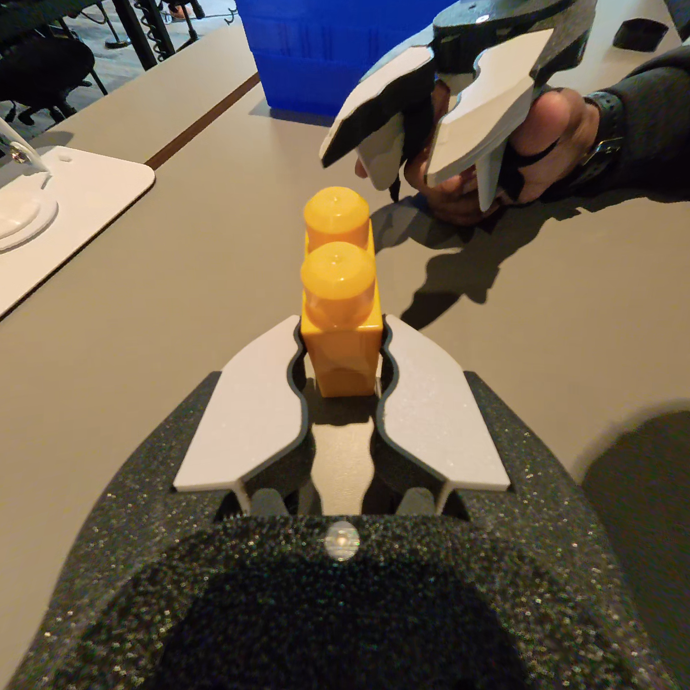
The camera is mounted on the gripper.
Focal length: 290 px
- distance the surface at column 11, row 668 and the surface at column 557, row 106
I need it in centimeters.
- 36.5cm
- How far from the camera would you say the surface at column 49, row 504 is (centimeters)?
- 15.0cm
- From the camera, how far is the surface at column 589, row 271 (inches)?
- 8.5in
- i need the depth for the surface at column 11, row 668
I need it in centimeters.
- 12.0cm
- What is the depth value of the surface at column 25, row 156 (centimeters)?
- 27.2cm
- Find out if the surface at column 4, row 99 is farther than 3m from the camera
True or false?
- false
